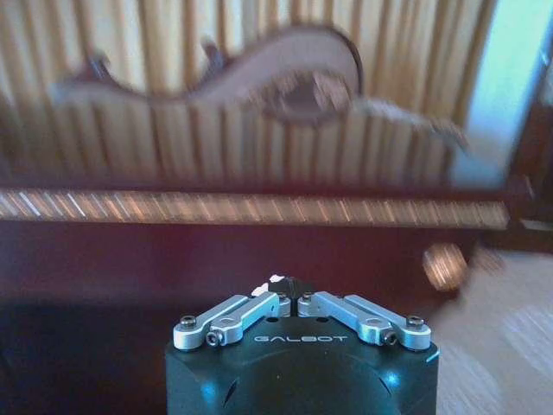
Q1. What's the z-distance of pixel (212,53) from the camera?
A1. About 173.9 centimeters.

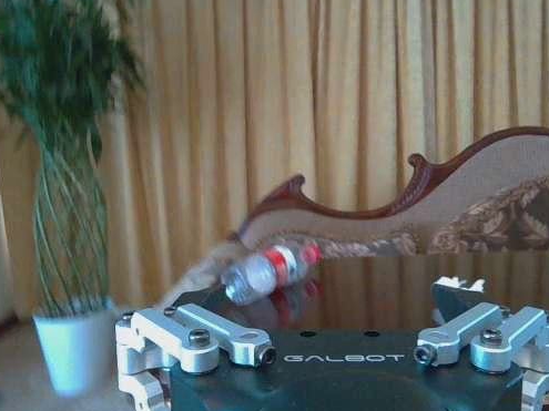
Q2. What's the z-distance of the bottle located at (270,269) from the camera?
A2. About 67.8 centimeters.

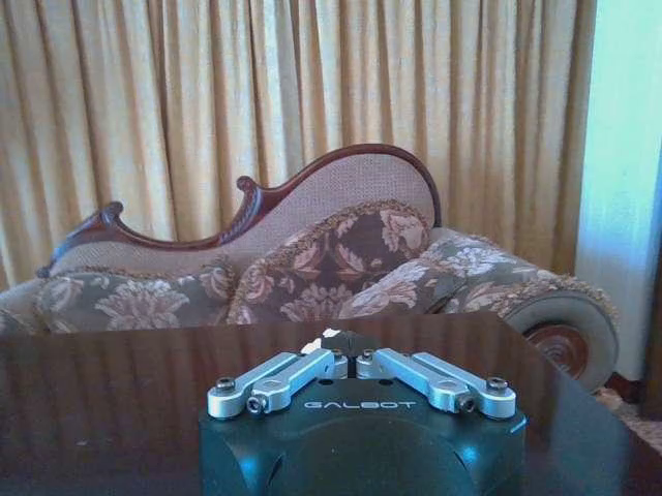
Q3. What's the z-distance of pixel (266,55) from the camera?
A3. About 203.7 centimeters.

